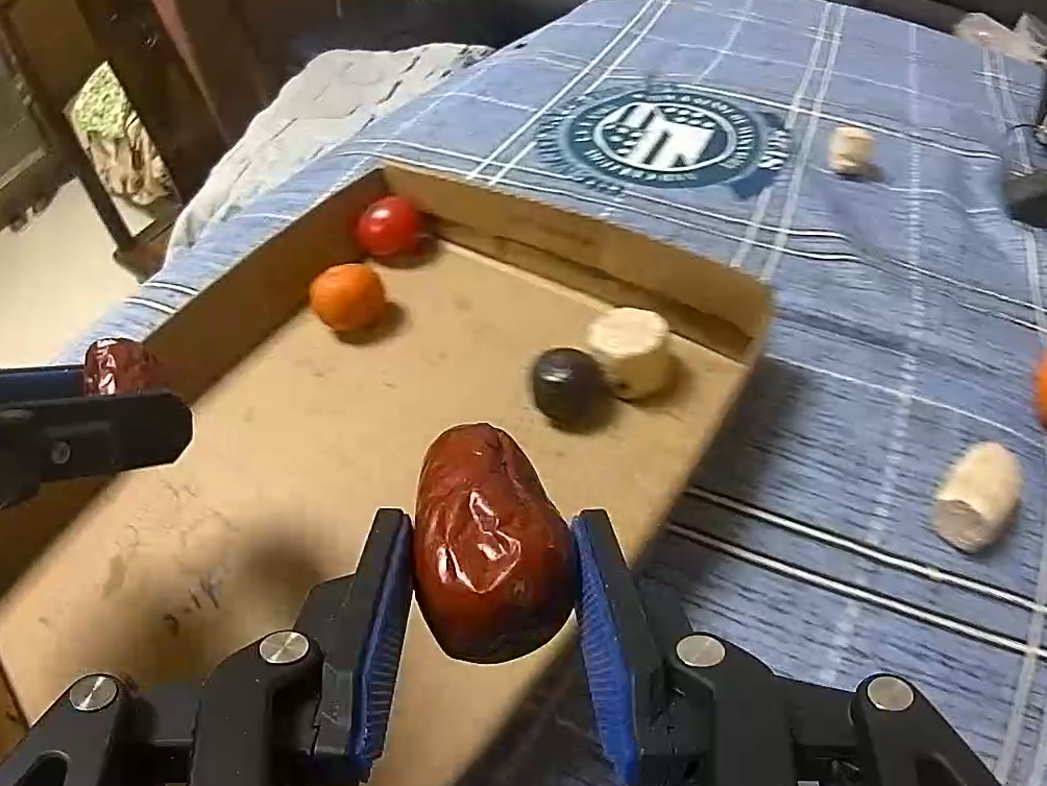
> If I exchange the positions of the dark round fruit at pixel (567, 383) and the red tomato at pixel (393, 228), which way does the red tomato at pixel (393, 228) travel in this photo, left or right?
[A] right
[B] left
A
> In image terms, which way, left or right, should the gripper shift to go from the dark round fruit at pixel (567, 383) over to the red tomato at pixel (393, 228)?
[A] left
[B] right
A
